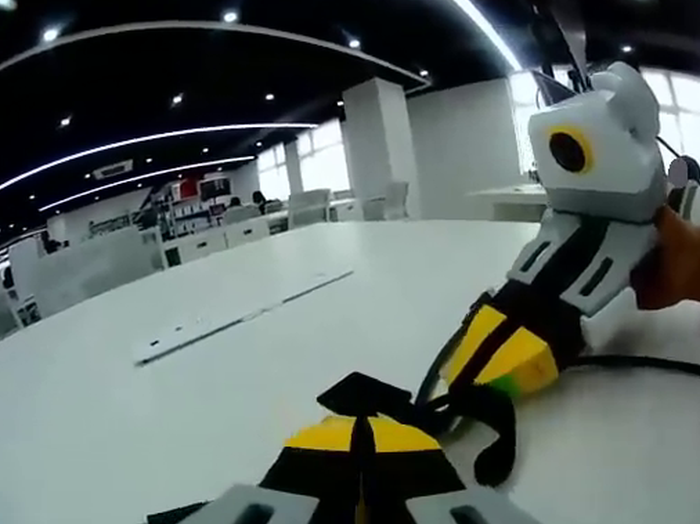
I want to know how far point column 155, row 432 is from the camera. [metres] Digits only.
0.12
am i right that point column 368, row 328 is further from camera than point column 349, row 44
Write 1 for yes and 0 for no.
0
How far is point column 306, row 158 from me, looking through this camera? [metres] Digits only.
5.94
